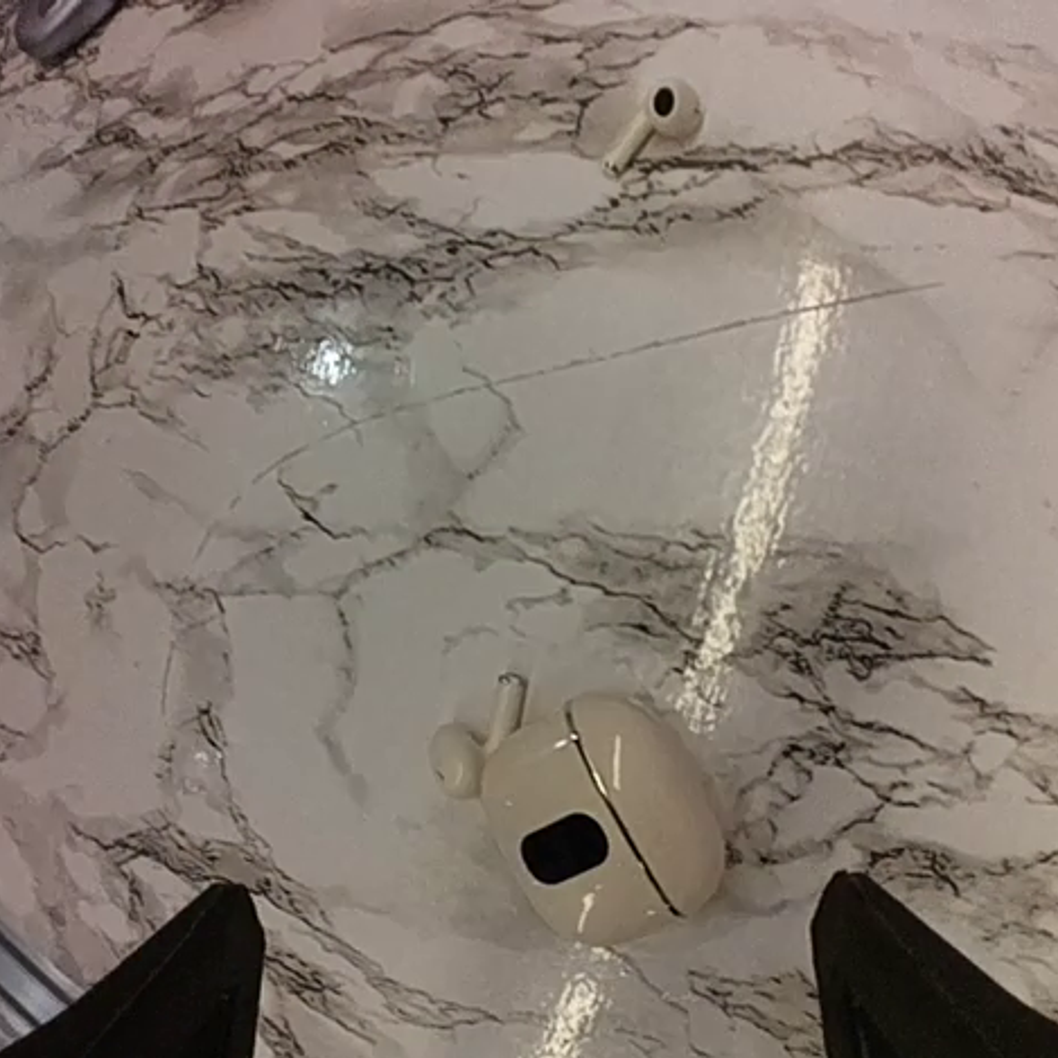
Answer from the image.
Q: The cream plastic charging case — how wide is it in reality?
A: 4.4 cm
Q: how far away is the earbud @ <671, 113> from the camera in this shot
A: 16.9 cm
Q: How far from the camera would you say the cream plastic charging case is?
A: 14.9 cm
